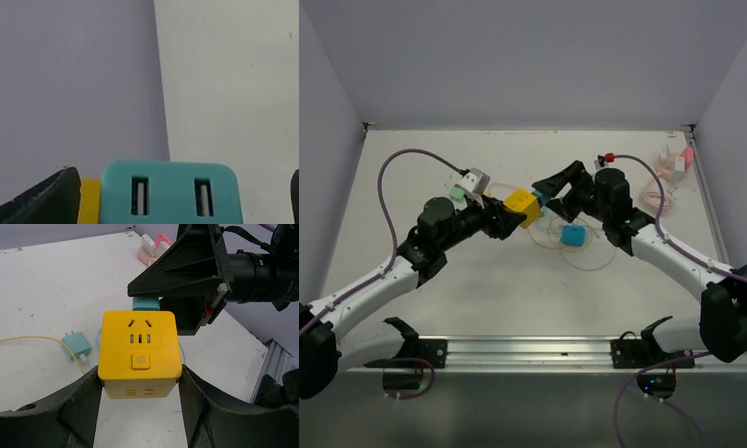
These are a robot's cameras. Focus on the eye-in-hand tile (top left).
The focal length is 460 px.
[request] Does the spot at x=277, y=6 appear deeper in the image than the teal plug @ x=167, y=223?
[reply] Yes.
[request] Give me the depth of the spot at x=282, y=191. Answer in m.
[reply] I'd estimate 0.458 m.
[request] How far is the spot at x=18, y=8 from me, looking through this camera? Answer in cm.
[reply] I'd estimate 71.7 cm.
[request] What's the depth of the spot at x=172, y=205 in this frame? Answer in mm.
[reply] Close to 122 mm.
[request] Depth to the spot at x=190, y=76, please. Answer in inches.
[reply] I'd estimate 25.3 in.
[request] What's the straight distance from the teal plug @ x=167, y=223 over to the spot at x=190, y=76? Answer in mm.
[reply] Best guess: 532 mm.
